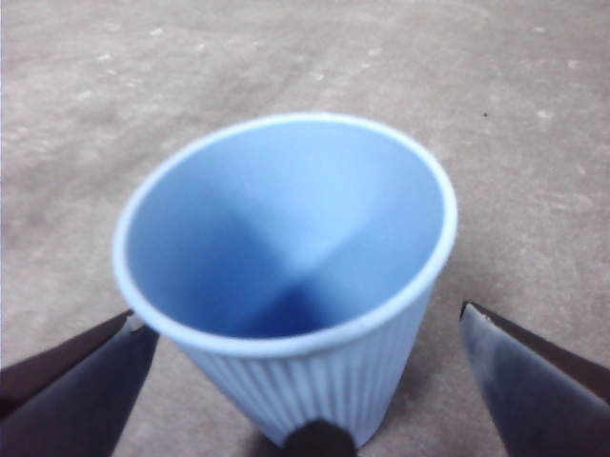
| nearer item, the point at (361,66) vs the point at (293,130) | the point at (293,130) |
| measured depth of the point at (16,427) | 0.073 metres |
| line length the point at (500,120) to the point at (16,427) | 0.313 metres |
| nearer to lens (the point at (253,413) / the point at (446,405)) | the point at (253,413) |
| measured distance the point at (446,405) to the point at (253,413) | 0.089 metres |
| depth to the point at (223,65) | 0.414 metres |
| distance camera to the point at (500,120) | 0.303 metres |
